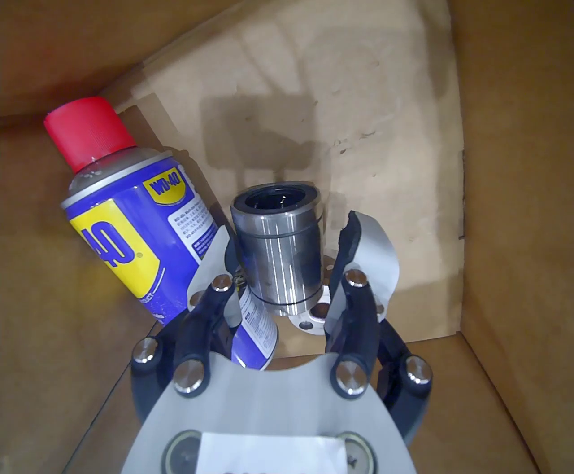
Input: Which is the more distant of the point at [202, 197] and the point at [209, 338]?
(A) the point at [202, 197]
(B) the point at [209, 338]
Output: (A) the point at [202, 197]
Input: Based on this photo, what's the distance between the point at [52, 289] and the point at [406, 86]?
(A) 216 mm
(B) 314 mm
Output: (A) 216 mm
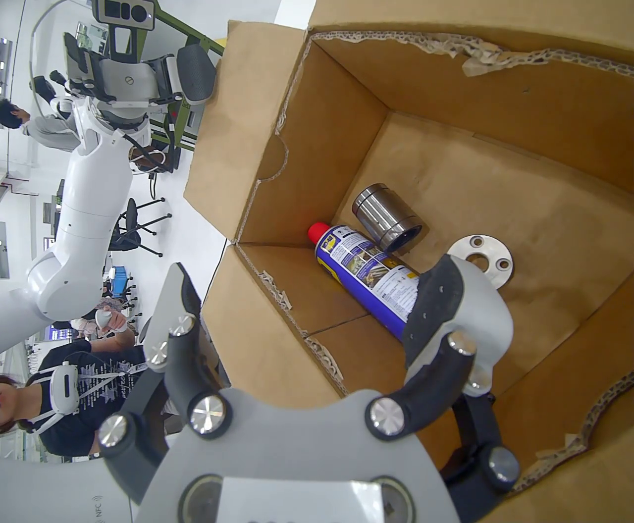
Input: Which is the more distant of the point at [418, 26] and the point at [404, 286]?
(A) the point at [418, 26]
(B) the point at [404, 286]
Output: (B) the point at [404, 286]
Input: Based on this photo, what's the distance between the point at [404, 286] and the point at [418, 26]?
(A) 410 mm
(B) 50 mm
(C) 204 mm
(D) 101 mm
Output: (C) 204 mm
